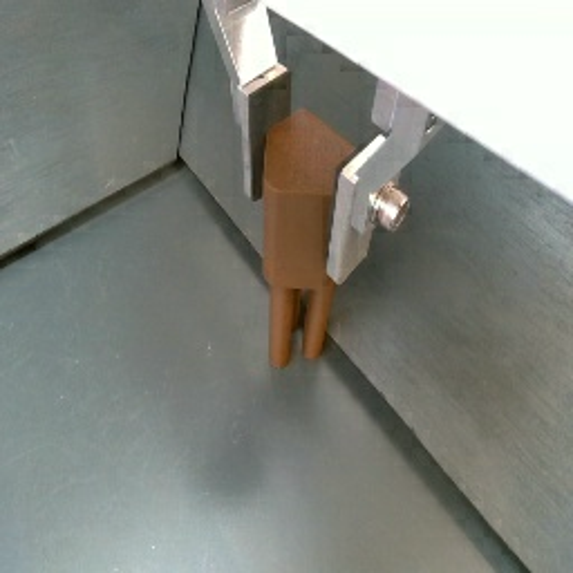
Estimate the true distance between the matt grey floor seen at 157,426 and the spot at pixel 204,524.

roughly 47 mm

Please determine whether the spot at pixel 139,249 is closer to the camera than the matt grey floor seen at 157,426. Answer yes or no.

no

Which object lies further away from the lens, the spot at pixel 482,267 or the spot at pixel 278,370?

the spot at pixel 278,370

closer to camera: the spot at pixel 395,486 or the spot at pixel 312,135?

the spot at pixel 312,135

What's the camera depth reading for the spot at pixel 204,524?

roughly 161 mm

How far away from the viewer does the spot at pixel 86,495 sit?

roughly 167 mm

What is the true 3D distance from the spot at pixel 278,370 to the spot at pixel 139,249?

roughly 123 mm

